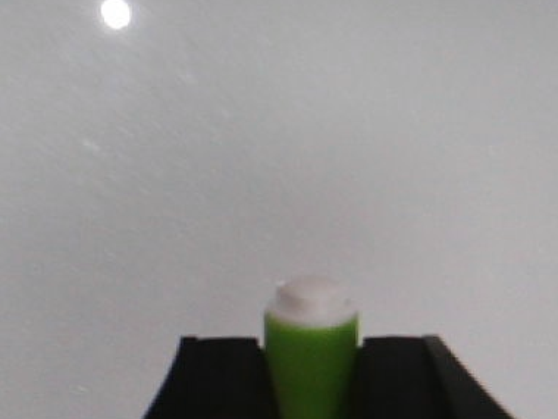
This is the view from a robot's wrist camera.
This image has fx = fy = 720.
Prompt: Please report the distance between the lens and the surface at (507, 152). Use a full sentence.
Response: Seen from the camera, the surface at (507, 152) lies at a depth of 28.9 cm.

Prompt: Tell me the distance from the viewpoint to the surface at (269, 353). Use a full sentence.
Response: From where the picture was taken, the surface at (269, 353) is about 10.7 cm away.

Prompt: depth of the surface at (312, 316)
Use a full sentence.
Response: In this image, the depth of the surface at (312, 316) is roughly 10.5 cm.

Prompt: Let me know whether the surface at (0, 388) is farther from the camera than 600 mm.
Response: No.

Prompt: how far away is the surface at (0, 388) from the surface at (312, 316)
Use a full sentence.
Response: The distance from the surface at (312, 316) to the surface at (0, 388) is 20.3 cm.

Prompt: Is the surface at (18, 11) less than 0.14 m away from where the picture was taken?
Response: No.

